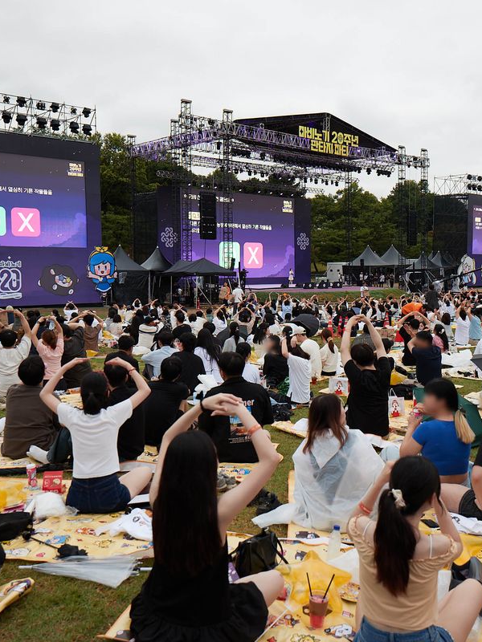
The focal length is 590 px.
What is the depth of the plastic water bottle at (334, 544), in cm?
382.8
